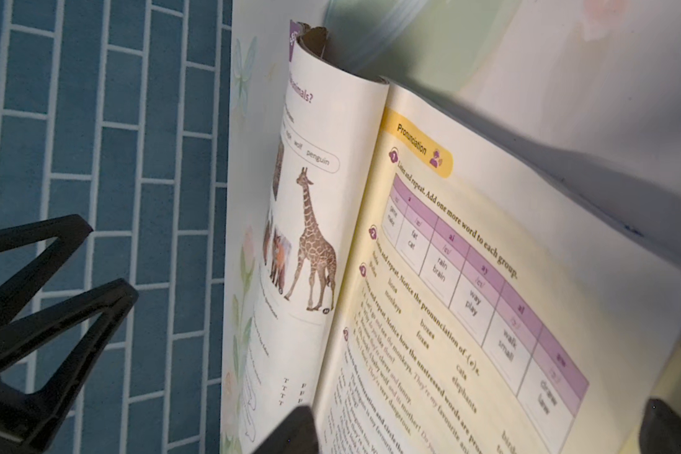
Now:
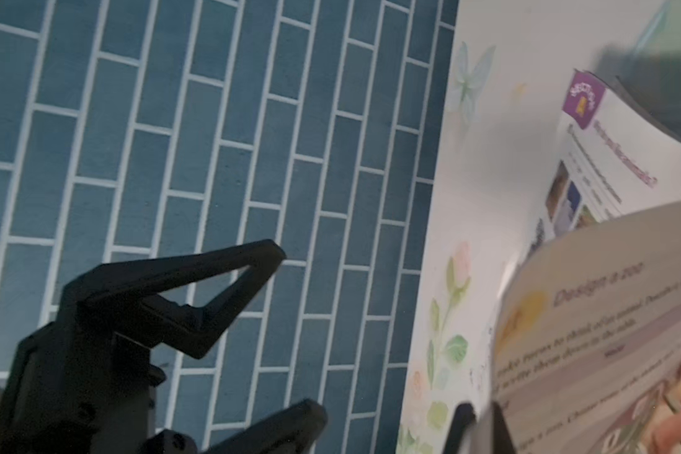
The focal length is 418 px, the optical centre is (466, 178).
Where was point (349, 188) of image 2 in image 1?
[131, 203]
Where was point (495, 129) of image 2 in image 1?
[260, 112]
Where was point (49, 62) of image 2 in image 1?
out of view
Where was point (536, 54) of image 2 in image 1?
[279, 36]
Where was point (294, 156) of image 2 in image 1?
[50, 177]
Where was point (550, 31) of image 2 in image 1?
[286, 13]
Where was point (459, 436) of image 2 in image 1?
on the gripper
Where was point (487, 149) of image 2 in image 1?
[257, 133]
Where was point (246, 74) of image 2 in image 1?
out of view
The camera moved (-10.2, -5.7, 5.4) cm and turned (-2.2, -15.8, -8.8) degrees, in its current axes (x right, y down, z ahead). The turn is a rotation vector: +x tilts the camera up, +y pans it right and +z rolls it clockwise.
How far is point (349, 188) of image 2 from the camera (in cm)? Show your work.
Match in image 1: (131, 203)
Lens distortion: small
With the camera's turn undone = (131, 203) rotated by (2.2, 15.8, 8.8) degrees = (290, 149)
Parallax in x = 290 - 349 = -59 px
Pixels from centre = 290 - 466 = -176 px
Depth = (focal length * move right - pixels from centre * move ahead) / parallax = (418 * (-10.2) - (-176) * 5.4) / (-59) = (-4263.6 - (-950.4)) / (-59) = -3313.2 / (-59) = 56.2 cm
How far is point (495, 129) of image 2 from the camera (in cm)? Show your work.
Match in image 1: (260, 112)
Lens distortion: small
With the camera's turn undone = (260, 112) rotated by (2.2, 15.8, 8.8) degrees = (400, 82)
Parallax in x = 400 - 495 = -95 px
Pixels from centre = 400 - 466 = -66 px
Depth = (focal length * move right - pixels from centre * move ahead) / parallax = (418 * (-10.2) - (-66) * 5.4) / (-95) = (-4263.6 - (-356.4)) / (-95) = -3907.2 / (-95) = 41.1 cm
